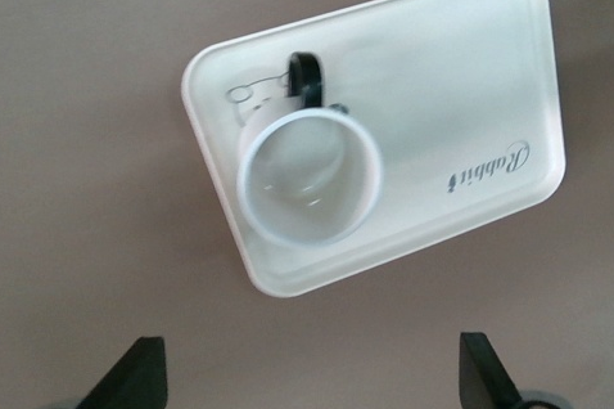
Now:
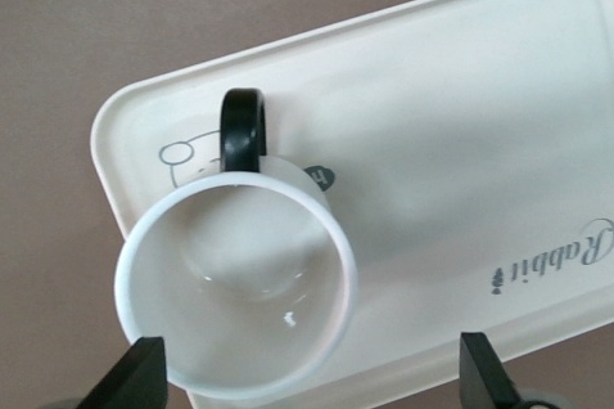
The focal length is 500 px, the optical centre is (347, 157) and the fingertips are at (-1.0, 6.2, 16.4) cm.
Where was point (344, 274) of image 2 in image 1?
[374, 172]
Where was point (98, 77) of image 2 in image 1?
[180, 40]
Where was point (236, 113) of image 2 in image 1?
[311, 68]
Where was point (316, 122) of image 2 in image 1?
[337, 74]
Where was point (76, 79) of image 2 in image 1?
[167, 40]
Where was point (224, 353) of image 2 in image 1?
[291, 224]
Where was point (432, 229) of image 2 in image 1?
[411, 148]
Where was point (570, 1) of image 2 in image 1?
out of view
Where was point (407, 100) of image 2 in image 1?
[399, 60]
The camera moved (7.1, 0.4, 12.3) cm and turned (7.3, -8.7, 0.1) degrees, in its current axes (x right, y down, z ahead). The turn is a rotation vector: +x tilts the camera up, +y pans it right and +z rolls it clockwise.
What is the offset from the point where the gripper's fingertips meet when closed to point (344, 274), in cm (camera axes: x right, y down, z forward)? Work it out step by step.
In image 1: (374, 172)
Lens distortion: small
Corrected for the turn = (374, 172) rotated by (-7.3, 8.7, -0.1) degrees = (452, 237)
Shift in x = 452 − 344 = 108 px
Pixels from centre = 452 − 347 = 105 px
Depth = (focal length × move right − pixels from centre × move ahead) / shift = (500 × 7.1 − 105 × 12.3) / 108 = (3550 − 1291.5) / 108 = 2258.5 / 108 = 20.9 cm
Right of the camera = (x − centre x) × depth / focal length = (344 − 347) × 20.9 / 500 = -0.1 cm
Down from the camera = (y − centre y) × depth / focal length = (274 − 157) × 20.9 / 500 = 4.9 cm
Offset = (right, down, depth) − fingertips = (-0.1, 4.9, 20.9) − (-1.0, 6.2, 16.4) = (0.9, -1.3, 4.5) cm
Between the fingers? no
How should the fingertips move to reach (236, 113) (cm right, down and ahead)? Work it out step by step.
In image 1: (311, 68)
Lens distortion: small
Corrected for the turn = (311, 68) rotated by (-7.3, 8.7, -0.1) degrees = (387, 133)
Shift in x = 387 − 236 = 151 px
Pixels from centre = 387 − 347 = 40 px
Depth = (focal length × move right − pixels from centre × move ahead) / shift = (500 × 7.1 − 40 × 12.3) / 151 = (3550 − 492) / 151 = 3058 / 151 = 20.3 cm
Right of the camera = (x − centre x) × depth / focal length = (236 − 347) × 20.3 / 500 = -4.5 cm
Down from the camera = (y − centre y) × depth / focal length = (113 − 157) × 20.3 / 500 = -1.8 cm
Offset = (right, down, depth) − fingertips = (-4.5, -1.8, 20.3) − (-1.0, 6.2, 16.4) = (-3.5, -8.0, 3.9) cm
Between the fingers? no
